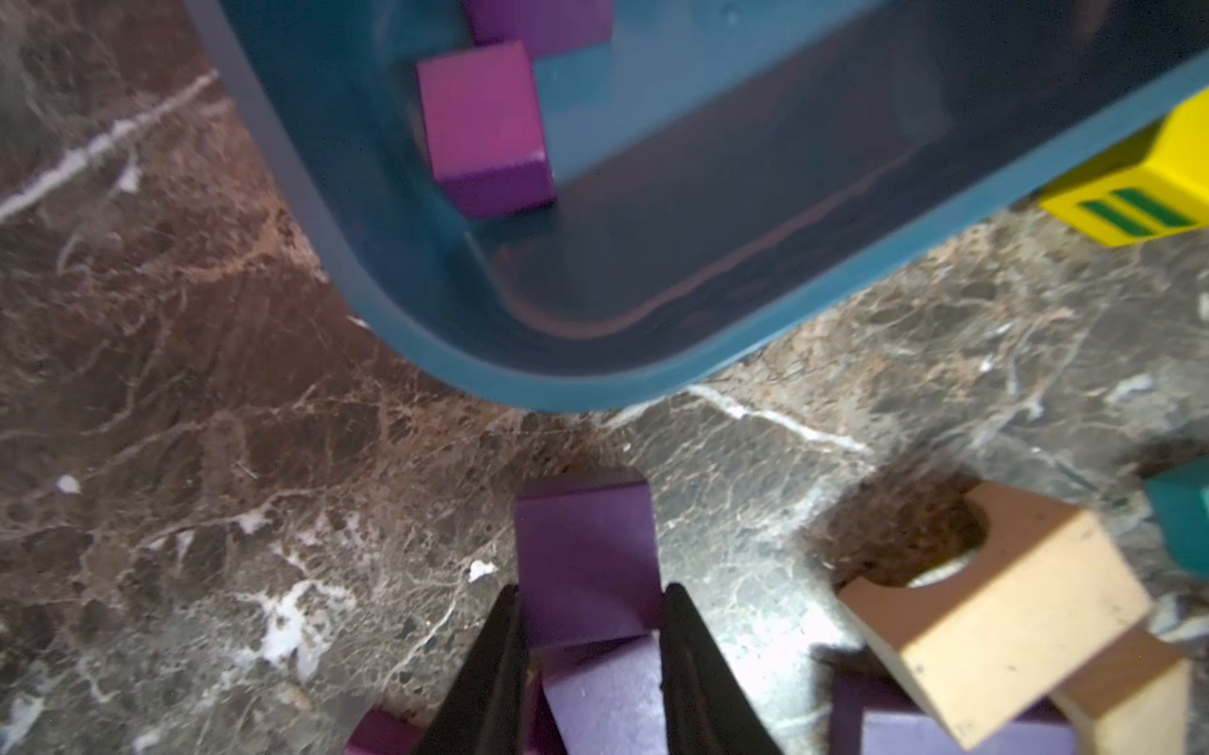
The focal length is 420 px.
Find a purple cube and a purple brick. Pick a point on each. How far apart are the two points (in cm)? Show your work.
Purple cube: at (485, 137), depth ~ 10.6 cm
Purple brick: at (556, 27), depth ~ 12.5 cm
Gap across the image ~ 4.4 cm
Depth gap = 12.5 - 10.6 = 1.9 cm
Total distance = sqrt(gap across the image**2 + depth gap**2) = sqrt(4.4**2 + 1.9**2) = 4.8 cm
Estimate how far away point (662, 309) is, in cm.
12.9
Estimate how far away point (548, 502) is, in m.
0.091
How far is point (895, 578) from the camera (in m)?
0.134
